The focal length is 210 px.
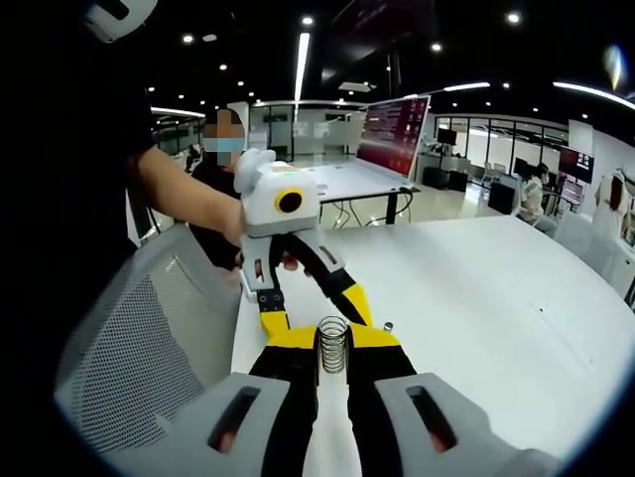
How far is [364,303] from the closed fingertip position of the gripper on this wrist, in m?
0.07

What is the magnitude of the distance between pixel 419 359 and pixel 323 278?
187 millimetres

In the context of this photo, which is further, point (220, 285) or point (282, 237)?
point (220, 285)

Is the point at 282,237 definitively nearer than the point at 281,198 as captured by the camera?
No

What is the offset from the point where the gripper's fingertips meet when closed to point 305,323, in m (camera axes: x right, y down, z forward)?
(-0.037, 0.077, 0.181)

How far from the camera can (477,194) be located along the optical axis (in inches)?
163.54

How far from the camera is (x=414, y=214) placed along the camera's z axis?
9.859 ft

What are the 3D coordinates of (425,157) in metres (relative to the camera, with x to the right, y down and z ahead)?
(2.347, -1.818, 4.391)

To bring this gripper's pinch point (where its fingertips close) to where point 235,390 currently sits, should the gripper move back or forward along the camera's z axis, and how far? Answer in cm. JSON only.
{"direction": "back", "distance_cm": 7.6}

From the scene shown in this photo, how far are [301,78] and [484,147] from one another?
16.491 ft

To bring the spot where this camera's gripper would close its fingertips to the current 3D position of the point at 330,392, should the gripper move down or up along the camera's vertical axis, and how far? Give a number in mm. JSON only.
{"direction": "down", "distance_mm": 128}

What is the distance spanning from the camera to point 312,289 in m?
0.38

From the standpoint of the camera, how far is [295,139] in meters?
5.29

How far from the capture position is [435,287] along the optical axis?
37.1 cm

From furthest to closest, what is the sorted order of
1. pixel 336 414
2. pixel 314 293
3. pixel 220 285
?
pixel 314 293 > pixel 220 285 > pixel 336 414

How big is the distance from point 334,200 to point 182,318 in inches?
14.43

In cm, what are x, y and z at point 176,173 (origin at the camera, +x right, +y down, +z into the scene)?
(-24.0, -9.7, 26.4)

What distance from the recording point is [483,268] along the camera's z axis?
414mm

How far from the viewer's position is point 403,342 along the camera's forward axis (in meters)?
0.27

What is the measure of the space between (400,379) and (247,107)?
20.401 ft

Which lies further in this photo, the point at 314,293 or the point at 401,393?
the point at 314,293

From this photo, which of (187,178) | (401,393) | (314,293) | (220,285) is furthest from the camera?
(314,293)

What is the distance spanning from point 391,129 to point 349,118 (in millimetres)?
5255

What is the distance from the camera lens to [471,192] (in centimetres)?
437.5

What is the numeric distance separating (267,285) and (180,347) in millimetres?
157

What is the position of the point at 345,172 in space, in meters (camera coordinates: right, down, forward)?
(0.060, -0.189, 0.628)

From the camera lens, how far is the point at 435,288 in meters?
0.37
